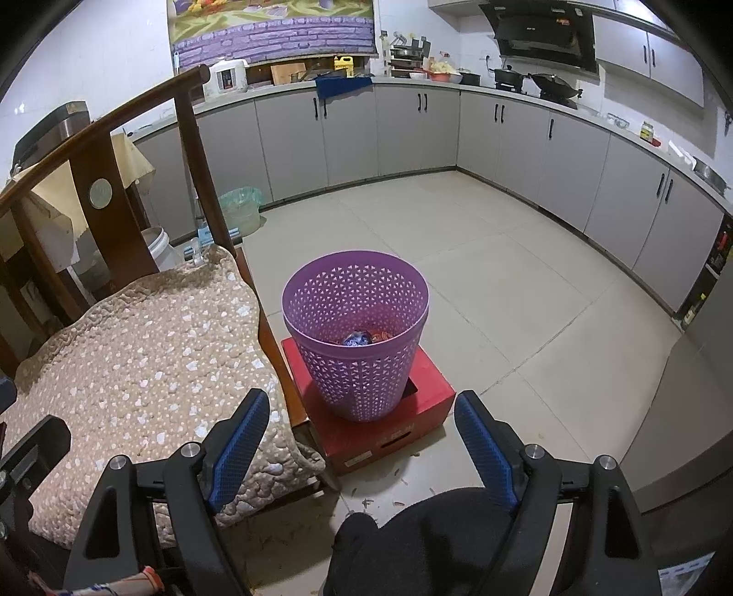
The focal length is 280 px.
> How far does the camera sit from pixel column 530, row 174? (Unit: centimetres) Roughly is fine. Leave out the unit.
141
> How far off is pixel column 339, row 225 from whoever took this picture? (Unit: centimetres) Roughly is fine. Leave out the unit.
137
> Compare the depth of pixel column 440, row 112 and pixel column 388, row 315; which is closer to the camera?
pixel column 388, row 315
